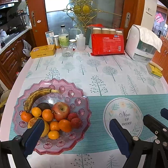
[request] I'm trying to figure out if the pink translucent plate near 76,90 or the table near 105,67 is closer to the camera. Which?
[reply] I'd say the pink translucent plate.
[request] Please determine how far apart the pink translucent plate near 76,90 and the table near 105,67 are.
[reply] roughly 28.5 centimetres
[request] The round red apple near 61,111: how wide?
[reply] About 5.9 centimetres, judging by the image.
